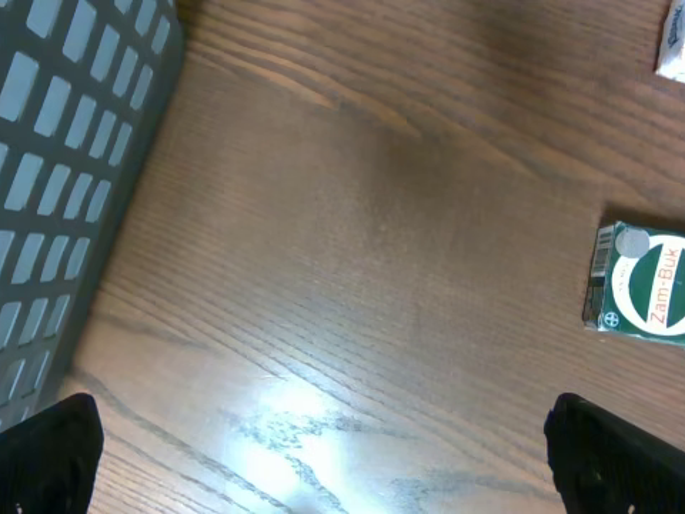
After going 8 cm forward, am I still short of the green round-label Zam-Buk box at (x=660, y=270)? Yep.
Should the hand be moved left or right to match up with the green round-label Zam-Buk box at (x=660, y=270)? right
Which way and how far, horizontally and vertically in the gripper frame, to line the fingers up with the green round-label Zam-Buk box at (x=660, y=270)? Right by 19.2 cm / down by 4.7 cm.
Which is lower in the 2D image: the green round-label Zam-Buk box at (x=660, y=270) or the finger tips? The finger tips.
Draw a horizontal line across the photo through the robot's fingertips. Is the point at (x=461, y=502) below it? Yep.
